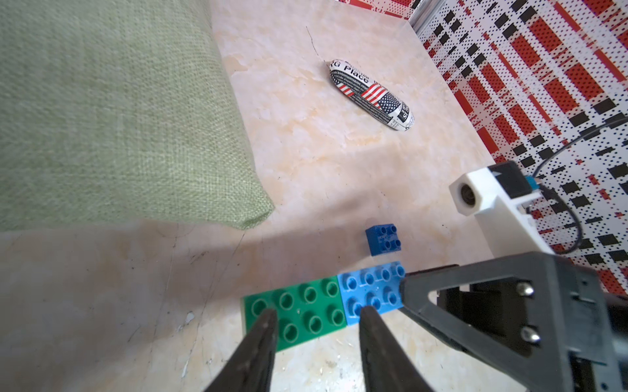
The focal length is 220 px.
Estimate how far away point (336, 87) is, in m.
0.36
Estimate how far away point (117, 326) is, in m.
0.16
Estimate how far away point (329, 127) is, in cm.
31.8
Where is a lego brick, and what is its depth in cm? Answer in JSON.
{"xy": [308, 304], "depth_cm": 13.6}
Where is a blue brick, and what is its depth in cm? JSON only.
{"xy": [384, 242], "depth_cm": 25.3}
